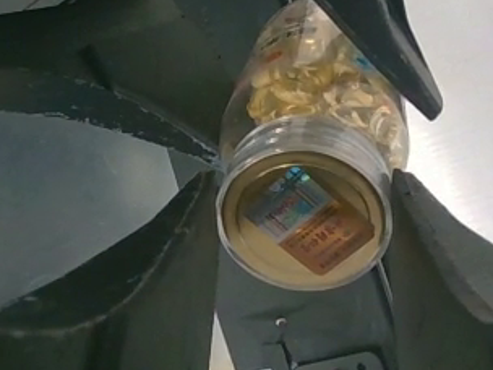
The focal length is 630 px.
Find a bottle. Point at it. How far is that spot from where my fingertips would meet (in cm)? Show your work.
Where the fingertips would meet: pixel (307, 187), depth ≈ 14.9 cm
Bottle: pixel (313, 129), depth ≈ 14.4 cm
Ahead = object depth − fingertip depth = 14.4 − 14.9 = -0.5 cm
Right of the fingertips ≈ 0.1 cm
Down from the fingertips ≈ -1.4 cm
Distance = √(ahead² + right² + down²) = √((-0.5)² + 0.1² + (-1.4)²) = 1.5 cm
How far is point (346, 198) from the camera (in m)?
0.141
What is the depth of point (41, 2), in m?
0.154
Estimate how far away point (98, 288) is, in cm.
8.1
